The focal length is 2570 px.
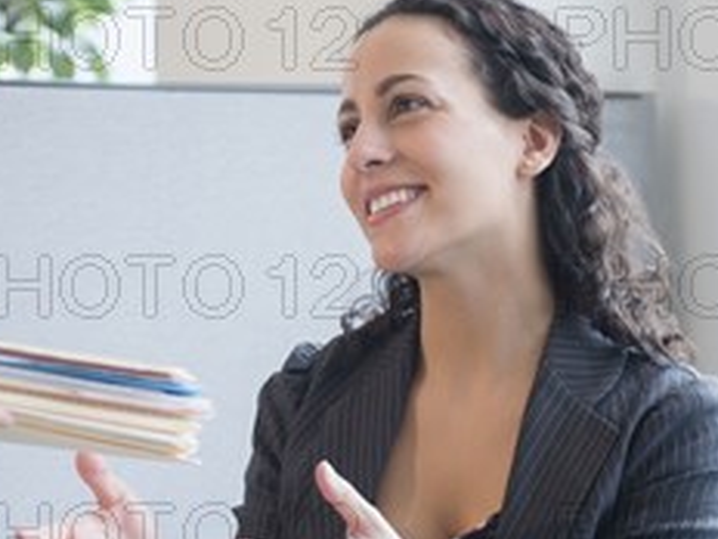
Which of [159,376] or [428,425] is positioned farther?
[428,425]

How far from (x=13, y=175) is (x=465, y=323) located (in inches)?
24.7

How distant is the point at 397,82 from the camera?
8.34 ft

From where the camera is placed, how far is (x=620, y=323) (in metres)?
2.47

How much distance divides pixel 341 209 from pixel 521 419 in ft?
2.46

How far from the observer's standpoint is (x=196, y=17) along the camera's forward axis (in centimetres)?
375

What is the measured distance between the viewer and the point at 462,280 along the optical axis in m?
2.51

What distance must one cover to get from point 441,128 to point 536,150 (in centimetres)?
13

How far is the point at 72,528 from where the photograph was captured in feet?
6.93

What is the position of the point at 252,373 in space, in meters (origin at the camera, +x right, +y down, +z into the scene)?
(-0.13, 0.12, 3.05)

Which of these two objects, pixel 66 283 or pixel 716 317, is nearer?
pixel 66 283

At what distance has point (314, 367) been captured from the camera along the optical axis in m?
2.60

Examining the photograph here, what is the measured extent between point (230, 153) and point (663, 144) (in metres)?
0.75

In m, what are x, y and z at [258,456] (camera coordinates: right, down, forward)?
(-0.10, 0.19, 2.56)

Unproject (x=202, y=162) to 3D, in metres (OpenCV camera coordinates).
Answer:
(-0.18, -0.12, 3.00)

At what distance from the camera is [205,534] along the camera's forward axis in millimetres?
3007

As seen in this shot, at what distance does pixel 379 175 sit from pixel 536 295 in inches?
7.7

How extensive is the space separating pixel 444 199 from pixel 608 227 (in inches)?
6.8

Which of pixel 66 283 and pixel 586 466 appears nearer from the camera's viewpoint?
pixel 586 466

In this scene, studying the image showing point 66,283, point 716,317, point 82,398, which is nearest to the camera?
point 82,398

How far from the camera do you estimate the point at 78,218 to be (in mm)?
2915

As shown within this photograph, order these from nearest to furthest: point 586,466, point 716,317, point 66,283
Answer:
1. point 586,466
2. point 66,283
3. point 716,317

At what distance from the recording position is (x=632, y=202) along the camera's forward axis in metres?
2.63
